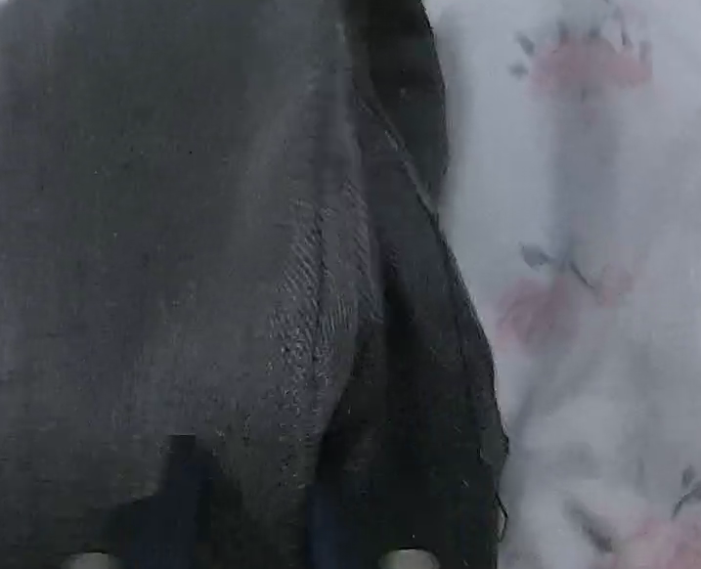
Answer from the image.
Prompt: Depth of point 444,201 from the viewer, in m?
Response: 0.169 m

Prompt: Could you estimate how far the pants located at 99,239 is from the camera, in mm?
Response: 128 mm

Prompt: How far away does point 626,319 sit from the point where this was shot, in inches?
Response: 5.7 in

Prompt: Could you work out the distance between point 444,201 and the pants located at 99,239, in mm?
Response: 94 mm

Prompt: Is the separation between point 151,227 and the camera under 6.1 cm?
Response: no

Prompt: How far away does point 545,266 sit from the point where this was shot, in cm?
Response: 15.5 cm

